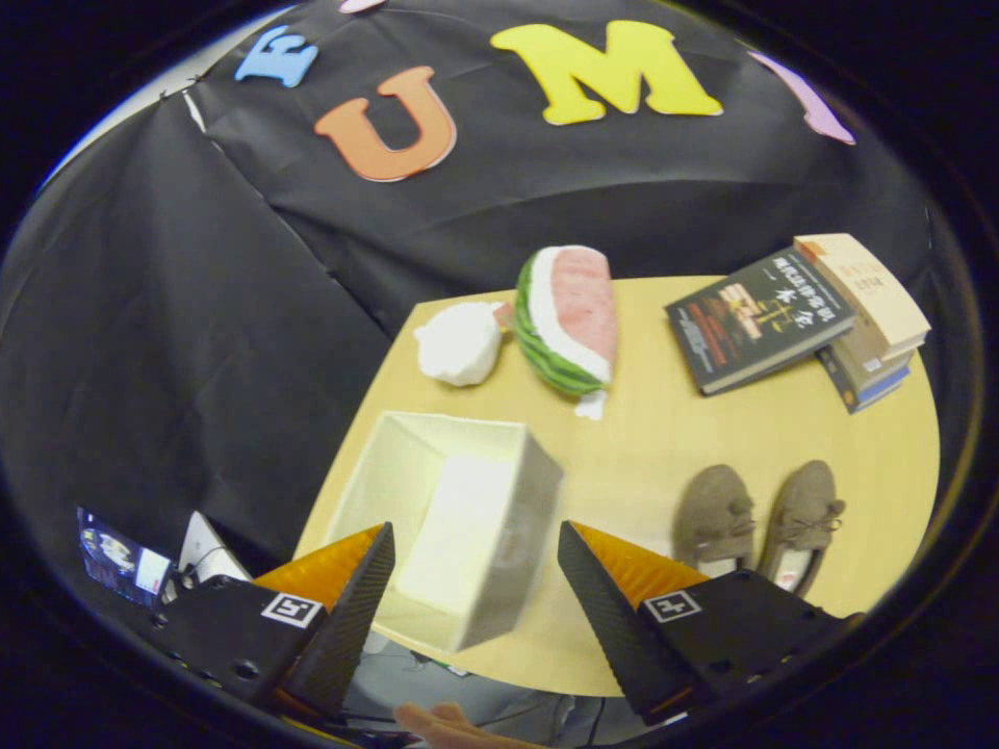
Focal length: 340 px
> For the brown shoe at (713, 521) to be deleted by the crop, which half of the frame should be trimmed off, right or left?
right
> If a grayscale depth render shows close things white and distant things black, which would be blacker, the brown shoe at (713, 521) or the watermelon-slice plush at (565, 324)?
the watermelon-slice plush
> With a dark bar growing down from the image's top, would the watermelon-slice plush at (565, 324) stay uncovered longer than the brown shoe at (713, 521)?
no
> A rope from the camera is just long enough to reach the brown shoe at (713, 521). Would it reach the watermelon-slice plush at (565, 324) too?
no
